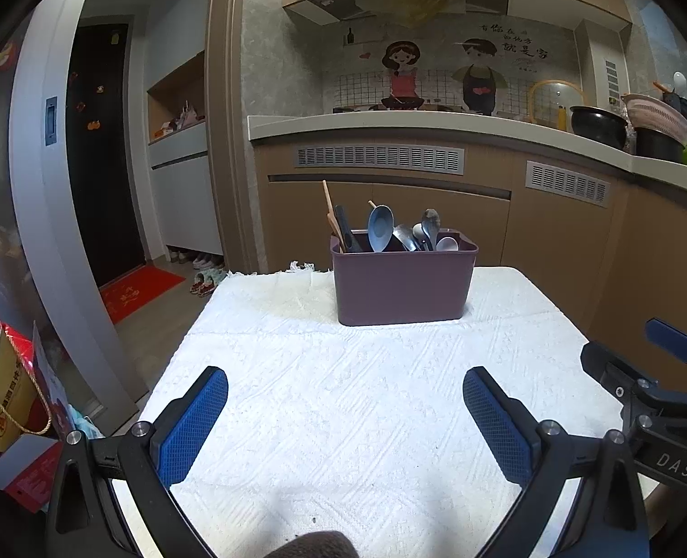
In this picture, how far from the camera is the white-clothed table seen at <347, 409>? Measure in meters.
0.250 metres.
Can you tell how far the shared purple bin seen at <404, 280> is from the camera? Measure in meters.
0.338 metres.
What's the straight distance from the shared purple bin seen at <404, 280> over to the white-clothed table seen at <347, 409>? Measure in meters.
0.168 metres.
Determine whether the point at <441, 346> or the point at <479, 483> is closer to the camera.
The point at <479, 483>.
